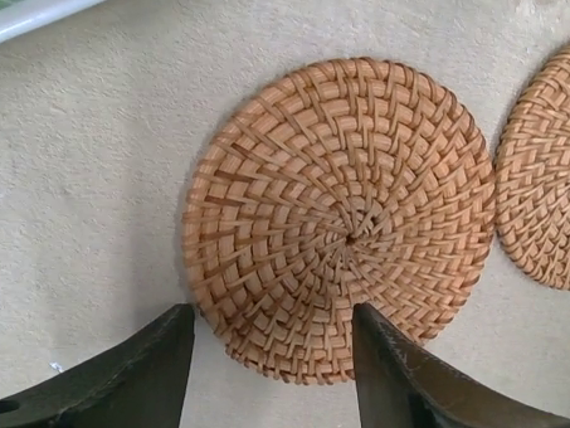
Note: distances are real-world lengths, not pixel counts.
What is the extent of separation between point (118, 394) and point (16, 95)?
0.262 ft

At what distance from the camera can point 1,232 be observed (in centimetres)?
12.9

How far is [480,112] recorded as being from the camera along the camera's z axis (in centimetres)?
16.2

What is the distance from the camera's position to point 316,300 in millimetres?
158

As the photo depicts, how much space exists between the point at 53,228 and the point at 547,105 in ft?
0.52

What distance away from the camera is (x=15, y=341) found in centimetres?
13.8

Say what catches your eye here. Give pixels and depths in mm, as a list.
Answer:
- woven coaster (350, 223): 155 mm

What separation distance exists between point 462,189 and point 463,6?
57 mm

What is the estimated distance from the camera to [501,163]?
166 millimetres

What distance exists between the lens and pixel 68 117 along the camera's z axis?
0.13 metres

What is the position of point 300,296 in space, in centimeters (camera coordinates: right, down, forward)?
(0.5, 2.6, 15.6)

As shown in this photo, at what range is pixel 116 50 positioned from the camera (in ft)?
0.41

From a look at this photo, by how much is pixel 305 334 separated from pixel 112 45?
10.2 cm

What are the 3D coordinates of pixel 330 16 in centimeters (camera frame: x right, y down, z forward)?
(1.3, -5.5, 13.9)

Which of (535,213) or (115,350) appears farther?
(535,213)

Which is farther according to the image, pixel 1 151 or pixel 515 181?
pixel 515 181

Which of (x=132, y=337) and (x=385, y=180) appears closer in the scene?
(x=132, y=337)

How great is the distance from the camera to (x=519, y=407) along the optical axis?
0.07m
